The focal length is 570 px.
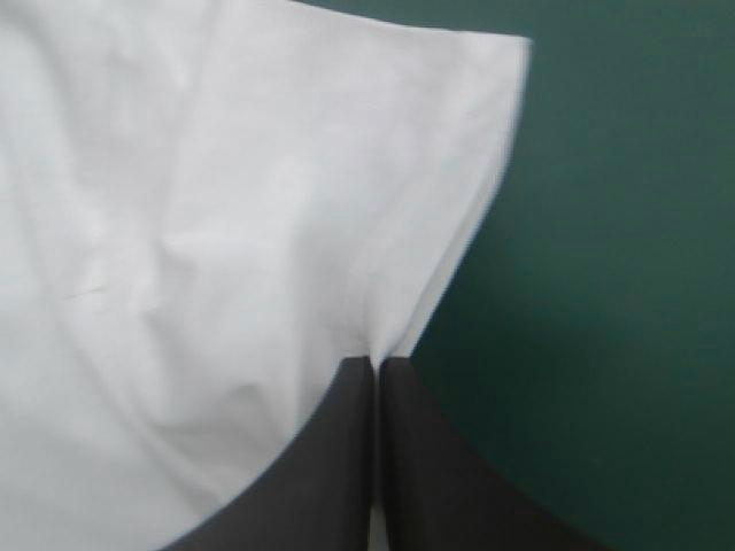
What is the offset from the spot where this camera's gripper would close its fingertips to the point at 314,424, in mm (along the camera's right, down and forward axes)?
(-10, -4, -32)

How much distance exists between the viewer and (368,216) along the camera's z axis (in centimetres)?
17.4

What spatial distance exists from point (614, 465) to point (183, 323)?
0.144 metres

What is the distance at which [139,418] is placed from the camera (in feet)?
0.619

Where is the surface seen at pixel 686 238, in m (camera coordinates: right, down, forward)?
(0.098, -0.003, 0.175)

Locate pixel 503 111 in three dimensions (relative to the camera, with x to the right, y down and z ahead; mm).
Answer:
(43, -43, 178)

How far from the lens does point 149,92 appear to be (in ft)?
0.649

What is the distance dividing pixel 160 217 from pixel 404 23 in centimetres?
10.4

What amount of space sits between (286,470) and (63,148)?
173 millimetres

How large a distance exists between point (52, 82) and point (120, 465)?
13.6 cm

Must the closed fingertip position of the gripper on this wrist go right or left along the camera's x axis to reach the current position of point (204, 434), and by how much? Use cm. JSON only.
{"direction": "left", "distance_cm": 5.2}

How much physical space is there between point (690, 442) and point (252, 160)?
0.165 m

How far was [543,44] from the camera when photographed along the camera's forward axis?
0.178 metres

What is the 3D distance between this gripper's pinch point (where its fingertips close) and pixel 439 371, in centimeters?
6.7

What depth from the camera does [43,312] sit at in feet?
0.658

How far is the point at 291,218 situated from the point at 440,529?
0.127m

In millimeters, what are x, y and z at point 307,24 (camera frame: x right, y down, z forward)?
(-19, -73, 186)

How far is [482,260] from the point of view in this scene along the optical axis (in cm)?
18.2

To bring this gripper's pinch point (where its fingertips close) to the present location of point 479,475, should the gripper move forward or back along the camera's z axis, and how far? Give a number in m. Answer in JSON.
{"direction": "back", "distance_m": 0.046}

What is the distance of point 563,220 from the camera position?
0.588 ft

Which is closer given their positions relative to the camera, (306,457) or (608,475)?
(306,457)

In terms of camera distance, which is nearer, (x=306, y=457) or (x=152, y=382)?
(x=306, y=457)

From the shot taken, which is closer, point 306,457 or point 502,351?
point 306,457

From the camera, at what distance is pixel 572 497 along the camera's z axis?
18.2 cm

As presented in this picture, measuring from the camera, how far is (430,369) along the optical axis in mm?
186
